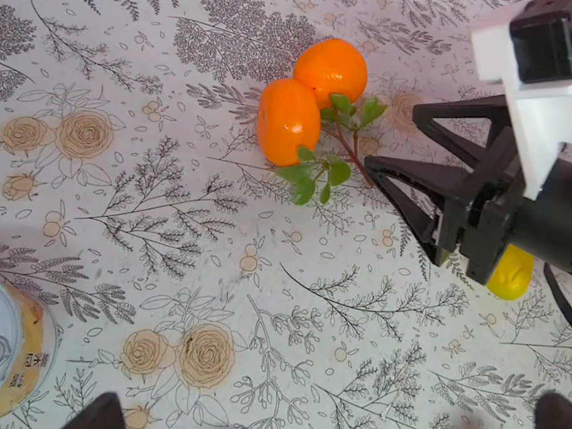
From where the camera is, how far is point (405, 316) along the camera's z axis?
0.33 meters

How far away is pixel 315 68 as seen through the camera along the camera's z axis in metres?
0.33

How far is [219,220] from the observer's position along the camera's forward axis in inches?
13.18

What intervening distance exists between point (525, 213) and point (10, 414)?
1.040 feet

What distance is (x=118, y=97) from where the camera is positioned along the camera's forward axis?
0.35 m

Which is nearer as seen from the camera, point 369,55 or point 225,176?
point 225,176

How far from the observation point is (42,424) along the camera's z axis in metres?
0.29

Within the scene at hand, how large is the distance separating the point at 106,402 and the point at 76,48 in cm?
33.7

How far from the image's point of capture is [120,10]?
14.71 inches

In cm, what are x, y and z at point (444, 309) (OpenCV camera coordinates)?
(13.0, 7.2, 33.9)

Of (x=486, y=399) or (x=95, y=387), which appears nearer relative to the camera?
(x=95, y=387)

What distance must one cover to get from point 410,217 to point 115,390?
0.703ft

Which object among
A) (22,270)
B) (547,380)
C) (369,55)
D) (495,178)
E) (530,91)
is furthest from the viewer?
(369,55)

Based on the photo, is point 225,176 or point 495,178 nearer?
point 495,178

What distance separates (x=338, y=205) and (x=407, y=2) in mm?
237

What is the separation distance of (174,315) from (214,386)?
0.172 ft

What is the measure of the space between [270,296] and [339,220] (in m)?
0.08

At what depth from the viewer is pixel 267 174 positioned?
1.148ft

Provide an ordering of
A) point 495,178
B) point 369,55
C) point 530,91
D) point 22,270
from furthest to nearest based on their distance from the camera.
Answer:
point 369,55 > point 22,270 > point 495,178 > point 530,91

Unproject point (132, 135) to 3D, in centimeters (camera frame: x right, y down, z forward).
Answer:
(-11.8, -5.9, 34.4)

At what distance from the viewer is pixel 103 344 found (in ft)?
0.99

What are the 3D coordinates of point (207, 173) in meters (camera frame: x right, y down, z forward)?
(-0.060, -0.031, 0.343)

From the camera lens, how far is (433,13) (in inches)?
16.86
